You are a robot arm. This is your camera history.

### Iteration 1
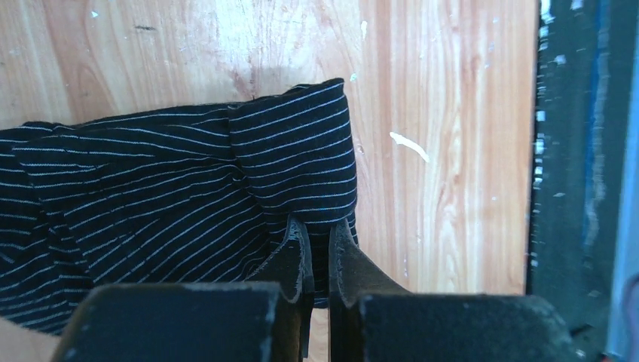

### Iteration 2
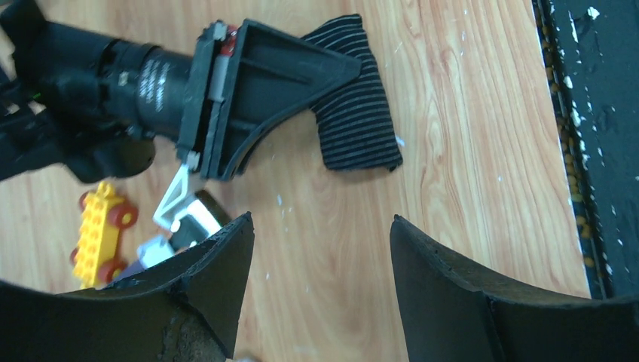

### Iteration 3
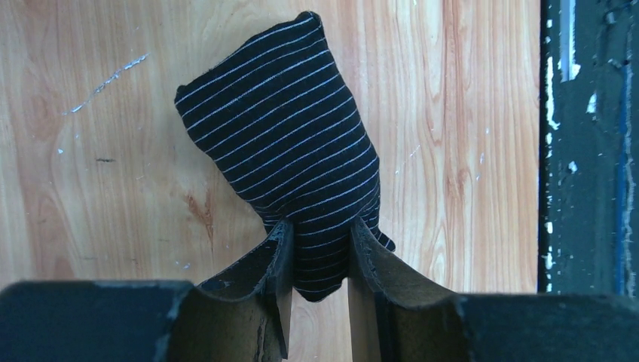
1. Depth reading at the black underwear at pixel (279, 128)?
12.2 centimeters.
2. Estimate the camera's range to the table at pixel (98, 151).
14.1 centimeters.
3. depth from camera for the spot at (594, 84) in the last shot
21.2 centimeters.
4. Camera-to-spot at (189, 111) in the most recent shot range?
11.7 centimeters.
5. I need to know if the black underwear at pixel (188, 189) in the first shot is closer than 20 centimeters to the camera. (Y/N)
Y.
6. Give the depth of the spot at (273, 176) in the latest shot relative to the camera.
12.6 centimeters.
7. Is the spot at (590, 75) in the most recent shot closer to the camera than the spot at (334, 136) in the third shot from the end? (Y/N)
N.
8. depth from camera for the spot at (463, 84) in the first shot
20.4 centimeters.
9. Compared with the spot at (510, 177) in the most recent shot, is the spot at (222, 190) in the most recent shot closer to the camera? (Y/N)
Y.
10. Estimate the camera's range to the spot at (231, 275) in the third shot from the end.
14.8 centimeters.
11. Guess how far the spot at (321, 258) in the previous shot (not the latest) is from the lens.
27.4 centimeters.
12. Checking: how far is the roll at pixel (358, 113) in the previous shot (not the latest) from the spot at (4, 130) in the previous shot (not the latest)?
20.6 centimeters.
